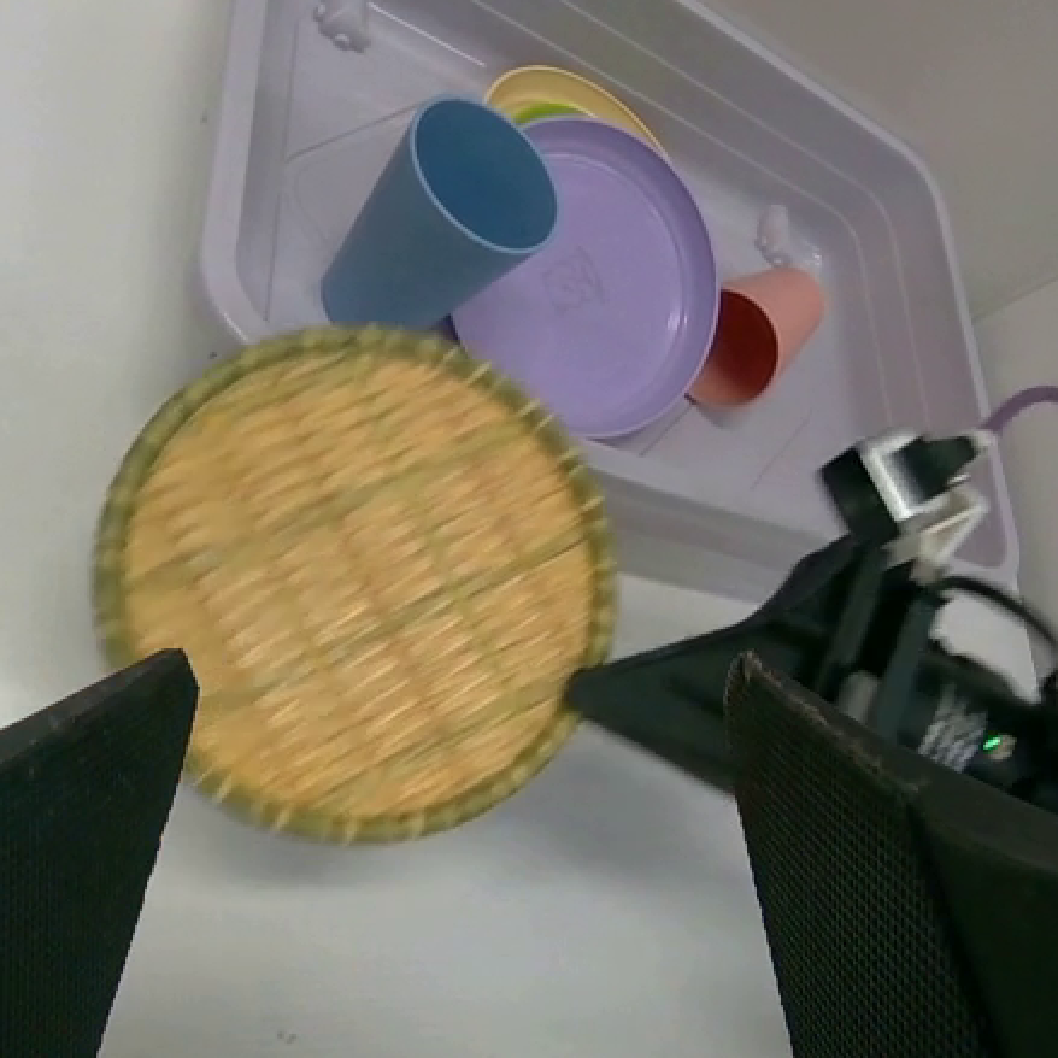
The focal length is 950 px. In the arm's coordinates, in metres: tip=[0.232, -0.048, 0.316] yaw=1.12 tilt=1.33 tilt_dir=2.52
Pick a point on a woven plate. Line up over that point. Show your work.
Woven plate: at (365, 533)
Where the gripper would land: (63, 839)
Offset right in the image ≈ 0.052 m
Offset up in the image ≈ 0.090 m
Image right, in the arm's axes = (cos(yaw), sin(yaw)) = (cos(1.12), sin(1.12)) = (0.436, 0.900)
Image up, in the arm's axes = (-sin(yaw), cos(yaw)) = (-0.900, 0.436)
Move = offset right · image right + offset up · image up = 0.052 · (0.436, 0.900) + 0.090 · (-0.900, 0.436) = (-0.058, 0.086) m
Target = tip + move = (0.232, -0.048) + (-0.058, 0.086) = (0.174, 0.038) m
Distance to move = √((-0.058)² + 0.086²) = 0.104 m
Lined up before moving (within 0.02 m)? 0.104 ≥ 0.02, so no
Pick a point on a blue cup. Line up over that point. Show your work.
Blue cup: at (461, 160)
Where the gripper would land: (63, 839)
Offset right in the image ≈ 0.115 m
Offset up in the image ≈ 0.334 m
Image right, in the arm's axes = (cos(yaw), sin(yaw)) = (cos(1.12), sin(1.12)) = (0.436, 0.900)
Image up, in the arm's axes = (-sin(yaw), cos(yaw)) = (-0.900, 0.436)
Move = offset right · image right + offset up · image up = 0.115 · (0.436, 0.900) + 0.334 · (-0.900, 0.436) = (-0.250, 0.249) m
Target = tip + move = (0.232, -0.048) + (-0.250, 0.249) = (-0.018, 0.201) m
Distance to move = √((-0.250)² + 0.249²) = 0.353 m
Lined up before moving (within 0.02 m)? 0.353 ≥ 0.02, so no
